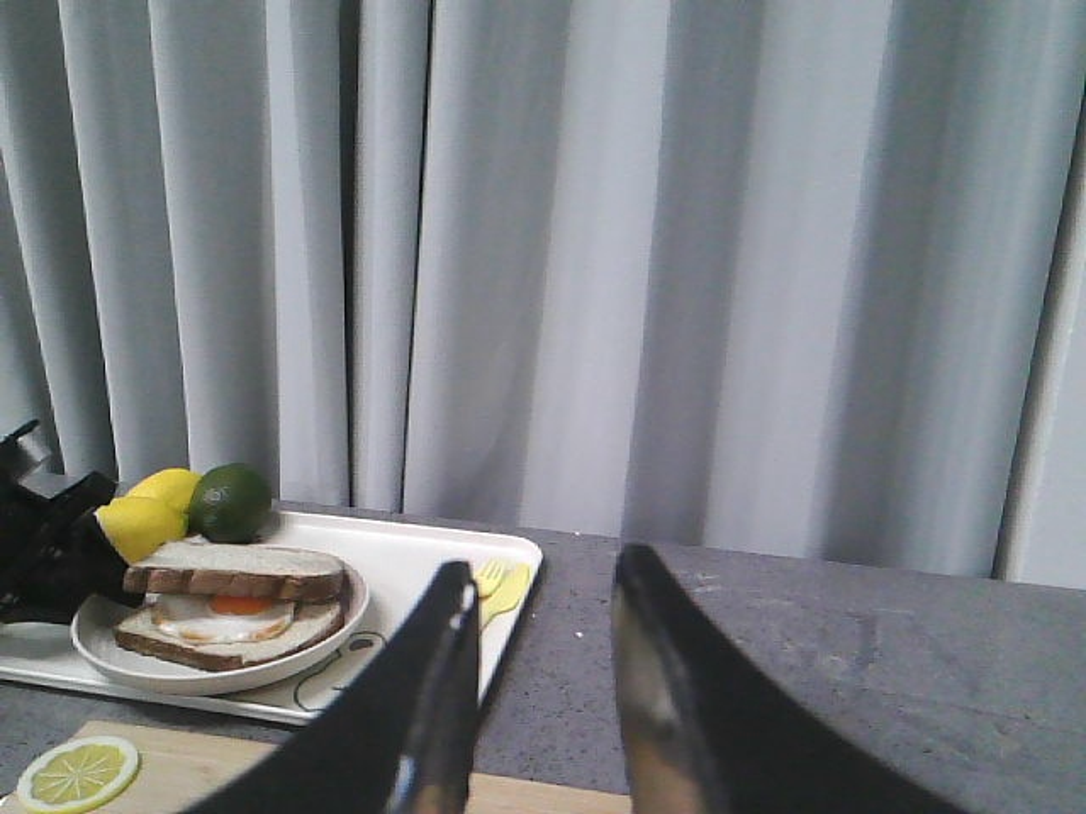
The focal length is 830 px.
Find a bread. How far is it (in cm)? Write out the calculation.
Pixel: (187, 567)
Edge pixels: (133, 565), (343, 576)
Span in the image = √((343 - 133)² + (576 - 565)²) = 210 px
Real span ≈ 14.1 cm
Depth = focal length · real span / span in the image = 830 · 14.1 / 210 = 55.7 cm
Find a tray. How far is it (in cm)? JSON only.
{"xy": [397, 558], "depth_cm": 72.6}
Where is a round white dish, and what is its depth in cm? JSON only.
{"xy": [148, 674], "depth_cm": 51.9}
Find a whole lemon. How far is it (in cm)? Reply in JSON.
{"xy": [138, 524], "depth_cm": 67.2}
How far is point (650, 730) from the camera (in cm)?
9.0
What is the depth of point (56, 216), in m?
0.832
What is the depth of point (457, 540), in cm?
75.1
